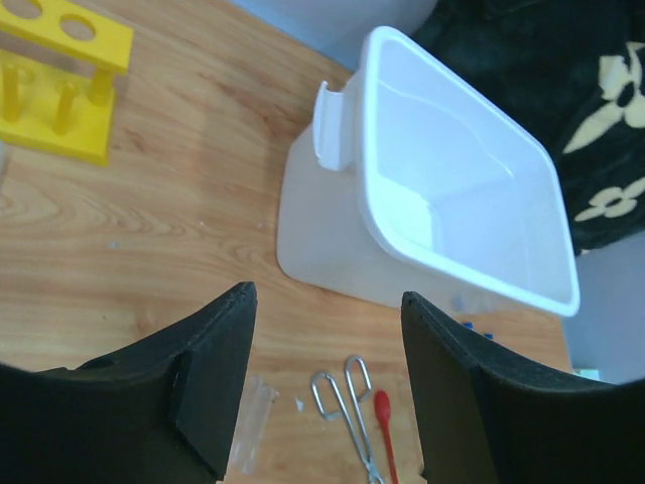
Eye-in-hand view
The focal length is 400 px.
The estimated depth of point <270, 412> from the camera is 15 inches.
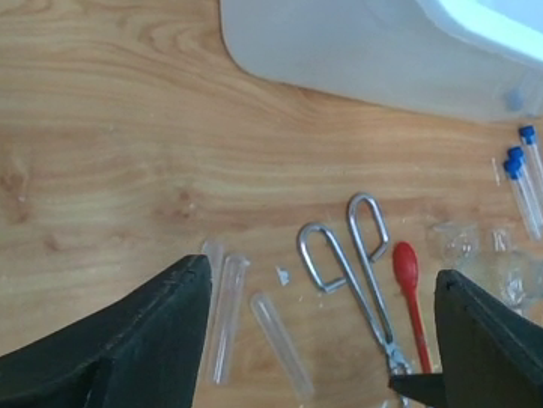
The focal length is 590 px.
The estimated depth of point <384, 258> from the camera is 17 inches.
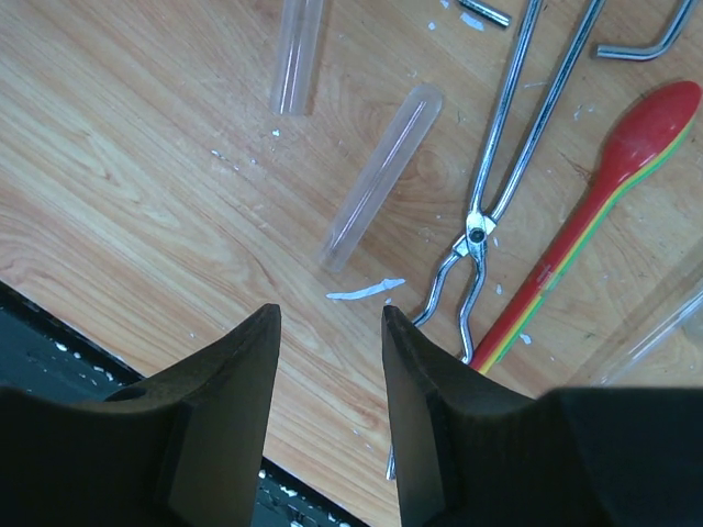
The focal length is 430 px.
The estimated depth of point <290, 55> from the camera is 6 inches.
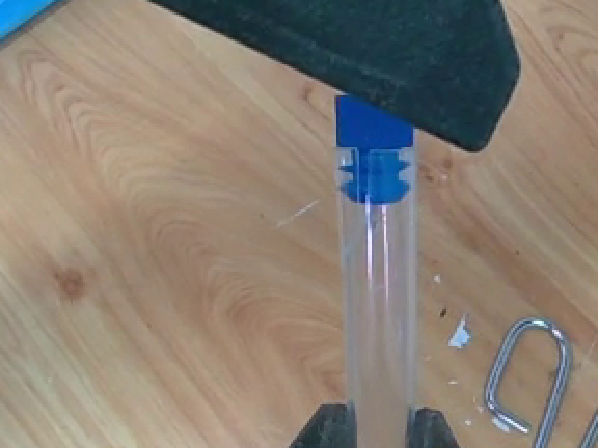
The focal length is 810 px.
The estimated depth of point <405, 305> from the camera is 5 inches.
